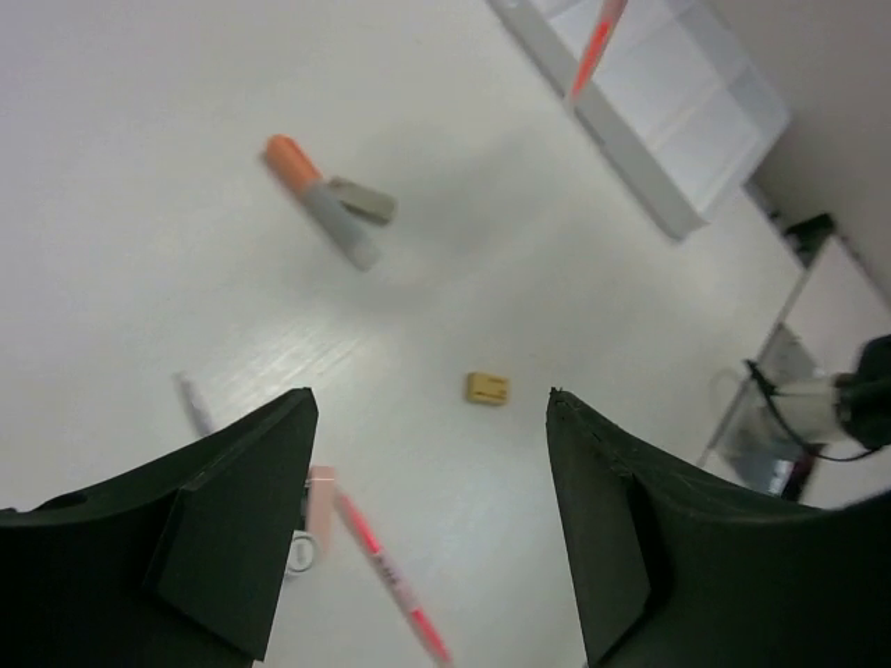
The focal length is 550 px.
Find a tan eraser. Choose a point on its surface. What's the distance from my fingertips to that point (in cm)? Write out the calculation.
Where the fingertips would meet: pixel (426, 402), depth ≈ 14.9 cm
Tan eraser: pixel (487, 388), depth ≈ 43.3 cm
Ahead = object depth - fingertip depth = 43.3 - 14.9 = 28.4 cm
Right of the fingertips ≈ 3.6 cm
Down from the fingertips ≈ 2.5 cm
Total distance = √(ahead² + right² + down²) = √(28.4² + 3.6² + 2.5²) = 28.7 cm
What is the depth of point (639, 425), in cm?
50.7
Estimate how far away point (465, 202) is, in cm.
48.1
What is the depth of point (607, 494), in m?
0.094
